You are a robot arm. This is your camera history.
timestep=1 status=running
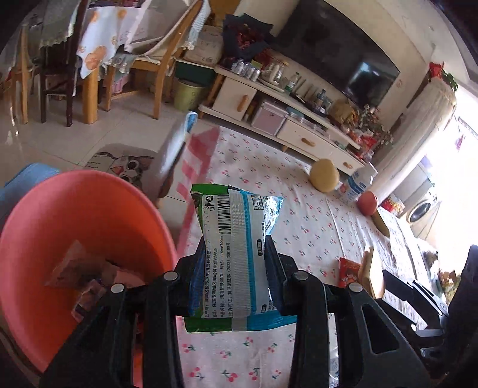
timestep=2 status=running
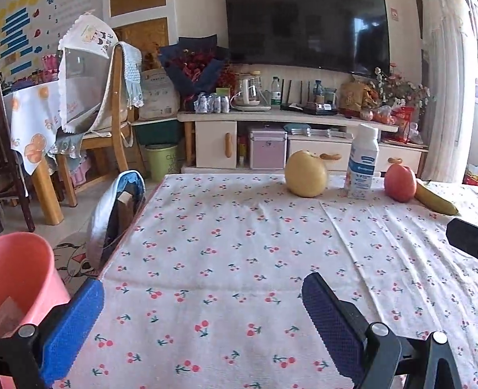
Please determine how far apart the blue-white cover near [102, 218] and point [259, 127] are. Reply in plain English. The Euclidean distance from the blue-white cover near [102, 218] to point [259, 127] measures 1223mm.
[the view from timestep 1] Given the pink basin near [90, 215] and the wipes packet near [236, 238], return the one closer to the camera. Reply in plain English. Measured from the camera, the closer of the pink basin near [90, 215] and the wipes packet near [236, 238] is the wipes packet.
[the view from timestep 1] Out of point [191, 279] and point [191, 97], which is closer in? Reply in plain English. Of point [191, 279] and point [191, 97], the one in front from the camera's view is point [191, 279].
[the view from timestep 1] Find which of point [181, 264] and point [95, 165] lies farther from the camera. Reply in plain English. Of point [181, 264] and point [95, 165], the one farther from the camera is point [95, 165].
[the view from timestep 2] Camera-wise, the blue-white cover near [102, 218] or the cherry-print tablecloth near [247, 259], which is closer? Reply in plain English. Between the blue-white cover near [102, 218] and the cherry-print tablecloth near [247, 259], the one more in the foreground is the cherry-print tablecloth.
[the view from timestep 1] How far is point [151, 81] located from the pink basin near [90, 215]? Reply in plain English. The actual distance between point [151, 81] and the pink basin near [90, 215] is close to 1665mm.
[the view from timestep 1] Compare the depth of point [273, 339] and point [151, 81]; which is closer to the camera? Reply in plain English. Depth-wise, of point [273, 339] and point [151, 81], the nearer is point [273, 339].
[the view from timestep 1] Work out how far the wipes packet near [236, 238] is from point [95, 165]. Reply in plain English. The segment joining the wipes packet near [236, 238] and point [95, 165] has a length of 537mm.
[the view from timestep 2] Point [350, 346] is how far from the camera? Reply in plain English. Relative to the camera, point [350, 346] sits at a depth of 66mm.
